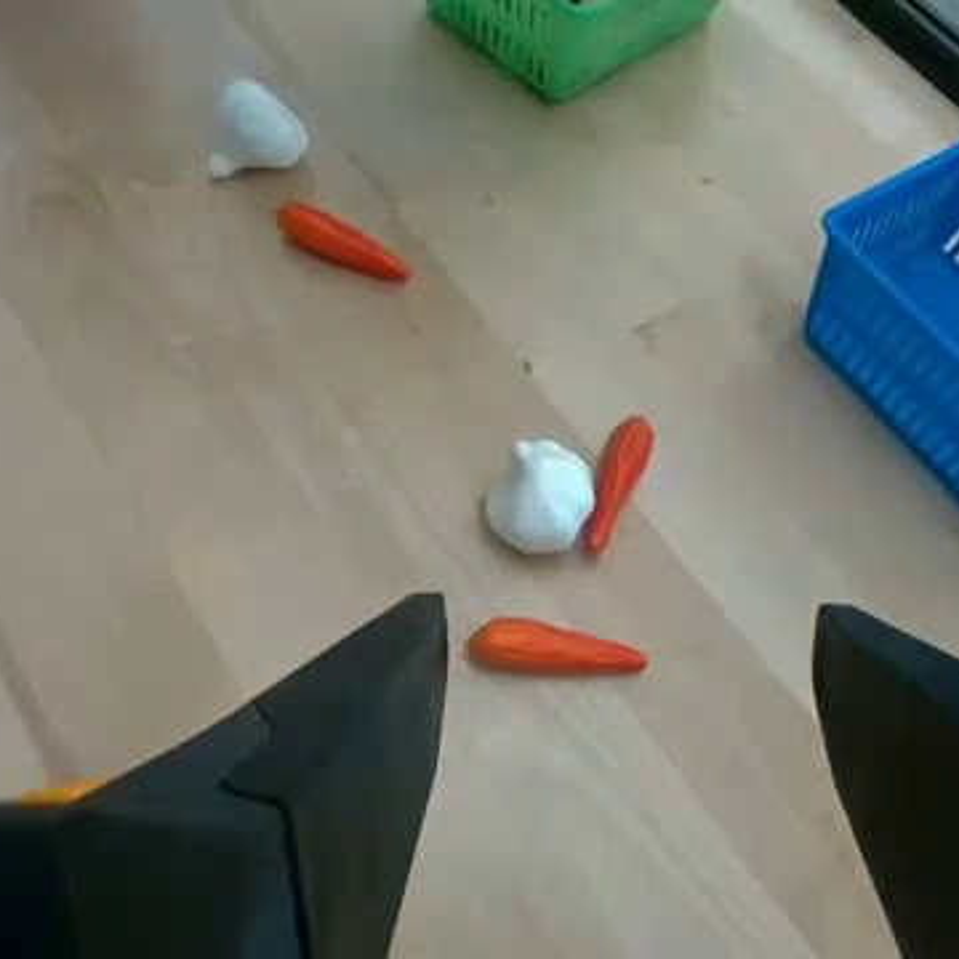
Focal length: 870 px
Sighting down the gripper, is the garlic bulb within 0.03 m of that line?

Nope

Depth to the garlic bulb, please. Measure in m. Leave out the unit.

0.27

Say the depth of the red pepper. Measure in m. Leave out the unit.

0.30

